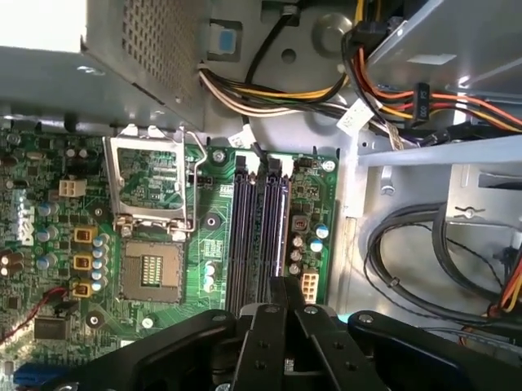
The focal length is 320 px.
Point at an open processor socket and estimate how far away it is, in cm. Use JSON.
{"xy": [151, 273], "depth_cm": 21.4}
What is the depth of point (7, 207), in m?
0.21
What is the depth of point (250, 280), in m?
0.21
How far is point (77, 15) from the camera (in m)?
0.07
